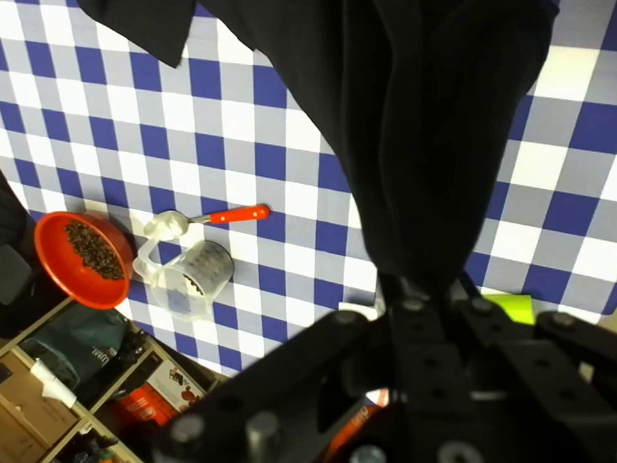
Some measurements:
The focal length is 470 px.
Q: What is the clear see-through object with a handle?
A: A clear plastic measuring cup or jug
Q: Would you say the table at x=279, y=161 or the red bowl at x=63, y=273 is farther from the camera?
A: The red bowl lies farther out.
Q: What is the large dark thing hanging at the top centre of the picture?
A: It is a piece of black cloth held by the gripper.
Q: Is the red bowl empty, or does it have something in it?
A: It has small brown pieces in it.
